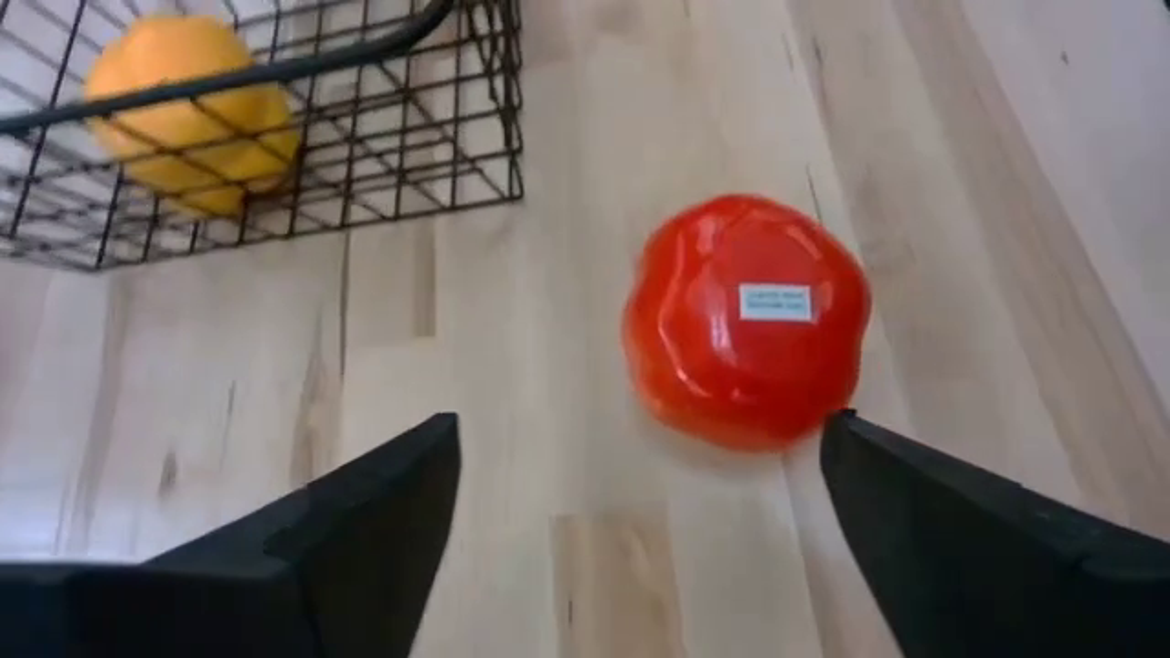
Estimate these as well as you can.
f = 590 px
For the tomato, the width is 7 centimetres.
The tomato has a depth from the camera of 17 centimetres.
